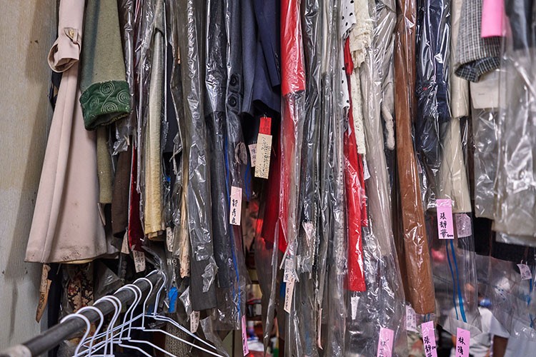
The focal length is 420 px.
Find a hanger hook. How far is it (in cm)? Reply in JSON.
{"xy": [131, 307], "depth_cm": 79.2}
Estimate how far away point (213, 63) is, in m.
0.901
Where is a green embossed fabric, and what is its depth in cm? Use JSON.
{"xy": [105, 103], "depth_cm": 87.2}
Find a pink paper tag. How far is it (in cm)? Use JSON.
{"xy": [445, 219], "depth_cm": 97.6}
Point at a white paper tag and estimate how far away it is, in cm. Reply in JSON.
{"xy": [263, 156], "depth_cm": 89.0}
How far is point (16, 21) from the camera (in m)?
0.929
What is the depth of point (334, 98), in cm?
93.4
